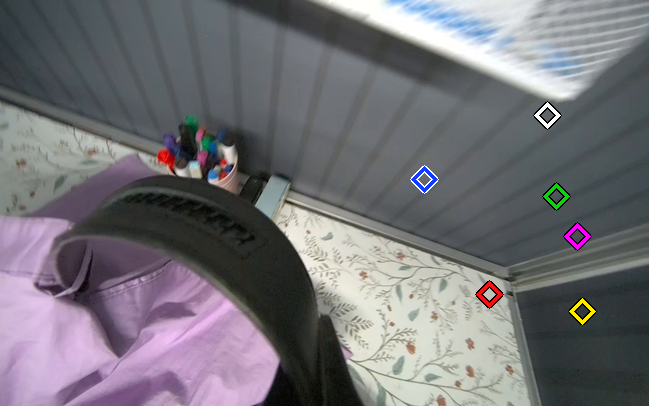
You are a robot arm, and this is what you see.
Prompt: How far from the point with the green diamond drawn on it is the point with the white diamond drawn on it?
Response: 15.4 centimetres

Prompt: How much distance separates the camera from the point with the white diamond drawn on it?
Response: 26.2 centimetres

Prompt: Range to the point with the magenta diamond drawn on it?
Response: 39.7 centimetres

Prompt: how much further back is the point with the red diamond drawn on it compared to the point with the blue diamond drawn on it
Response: 8.3 centimetres

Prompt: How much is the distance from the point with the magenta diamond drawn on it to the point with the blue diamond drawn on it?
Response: 29.2 centimetres

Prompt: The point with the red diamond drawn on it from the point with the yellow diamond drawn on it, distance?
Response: 13.6 centimetres

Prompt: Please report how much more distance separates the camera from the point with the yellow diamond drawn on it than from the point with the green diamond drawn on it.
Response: 6.4 centimetres

